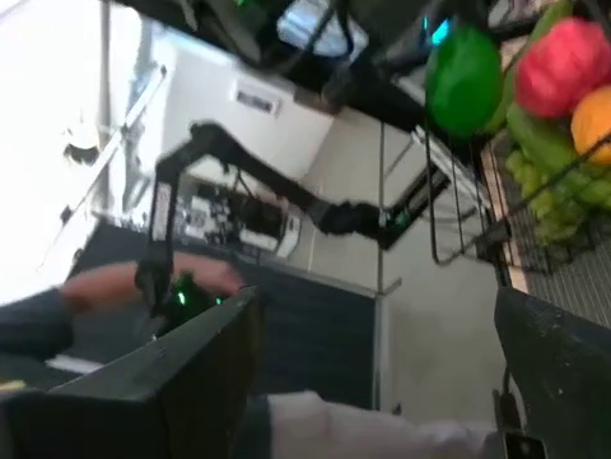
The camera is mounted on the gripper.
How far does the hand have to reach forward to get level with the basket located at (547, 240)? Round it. 0.31 metres
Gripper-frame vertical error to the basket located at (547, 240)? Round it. down 0.10 metres
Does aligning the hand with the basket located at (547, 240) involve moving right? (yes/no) yes
